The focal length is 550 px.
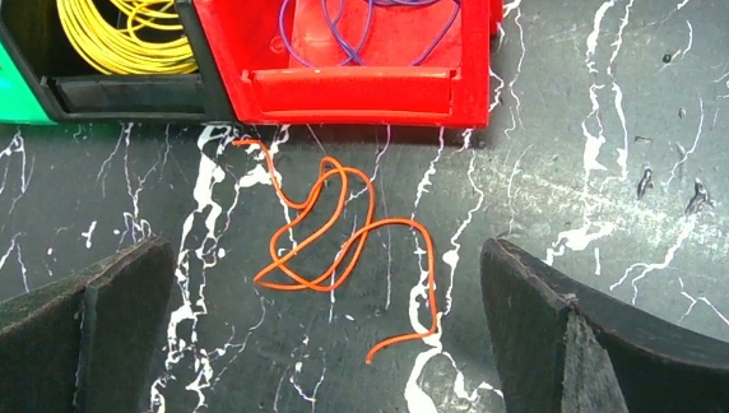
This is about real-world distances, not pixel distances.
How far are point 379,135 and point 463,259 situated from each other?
0.244 feet

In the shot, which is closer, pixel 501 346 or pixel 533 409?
pixel 533 409

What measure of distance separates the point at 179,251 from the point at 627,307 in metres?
0.257

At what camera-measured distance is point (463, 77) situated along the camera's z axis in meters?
0.222

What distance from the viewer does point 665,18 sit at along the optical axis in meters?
0.247

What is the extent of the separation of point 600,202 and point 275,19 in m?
0.180

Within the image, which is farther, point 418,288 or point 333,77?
point 418,288

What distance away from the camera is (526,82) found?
10.29 inches

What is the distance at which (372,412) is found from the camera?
26.4cm

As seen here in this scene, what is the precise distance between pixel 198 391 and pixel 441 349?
13.1cm

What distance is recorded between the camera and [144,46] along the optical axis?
287 millimetres

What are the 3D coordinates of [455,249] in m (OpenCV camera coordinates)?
(0.043, 0.020, 0.262)

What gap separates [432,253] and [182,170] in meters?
0.150

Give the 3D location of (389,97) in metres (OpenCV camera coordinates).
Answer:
(0.011, -0.048, 0.240)

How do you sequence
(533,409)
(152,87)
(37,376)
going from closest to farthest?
(37,376)
(533,409)
(152,87)

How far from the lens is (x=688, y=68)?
24.2 cm

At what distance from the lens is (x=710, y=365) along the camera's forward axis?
0.057 metres

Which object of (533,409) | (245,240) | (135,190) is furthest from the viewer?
(135,190)

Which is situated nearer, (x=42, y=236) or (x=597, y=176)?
(x=597, y=176)

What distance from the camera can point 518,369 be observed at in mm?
119

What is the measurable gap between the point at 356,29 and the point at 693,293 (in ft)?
0.650

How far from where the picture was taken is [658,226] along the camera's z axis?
23.8 cm

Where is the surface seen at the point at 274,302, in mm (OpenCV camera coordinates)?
(-46, 49, 285)
